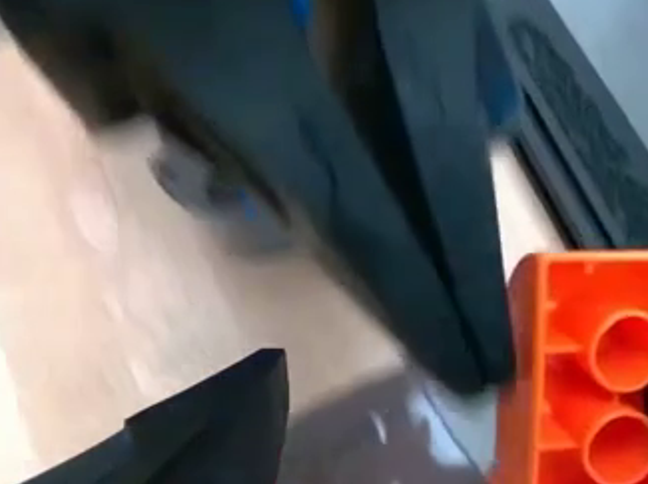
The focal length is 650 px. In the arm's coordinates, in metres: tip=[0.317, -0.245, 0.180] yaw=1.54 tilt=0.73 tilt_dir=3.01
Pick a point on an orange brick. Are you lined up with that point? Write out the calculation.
Orange brick: at (615, 399)
Where the gripper would land if it went straight down: (474, 372)
Error right in the image ≈ 0.022 m
Error up in the image ≈ -0.004 m
Image right, in the arm's axes = (cos(yaw), sin(yaw)) = (cos(1.54), sin(1.54)) = (0.031, 1.000)
Image up, in the arm's axes = (-sin(yaw), cos(yaw)) = (-1.000, 0.031)
Move = error right * image right + error up * image up = 0.022 * (0.031, 1.000) + (-0.004) * (-1.000, 0.031) = (0.005, 0.022) m
Target = tip + move = (0.317, -0.245) + (0.005, 0.022) = (0.322, -0.223) m
Length of the move = sqrt(0.005^2 + 0.022^2) = 0.023 m
Lined up (within 0.02 m)? 0.023 >= 0.02, so no
